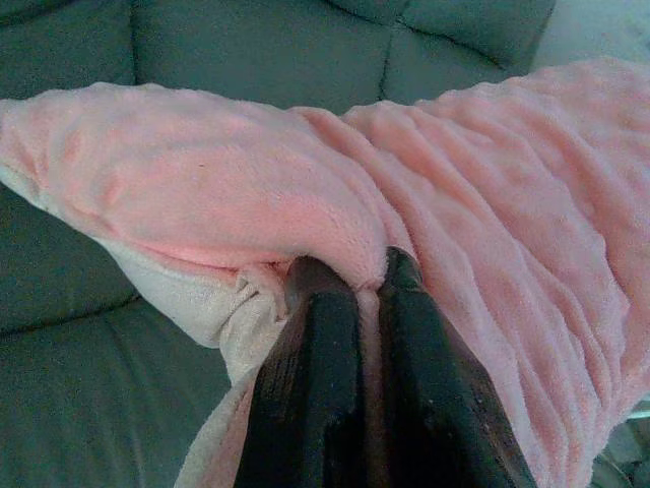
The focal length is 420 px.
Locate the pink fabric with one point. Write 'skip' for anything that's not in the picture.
(305, 202)
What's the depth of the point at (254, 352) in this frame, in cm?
Depth: 10.7cm.
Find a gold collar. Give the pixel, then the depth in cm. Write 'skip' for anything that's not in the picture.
skip
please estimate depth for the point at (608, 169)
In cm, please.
It's 16.1cm away.
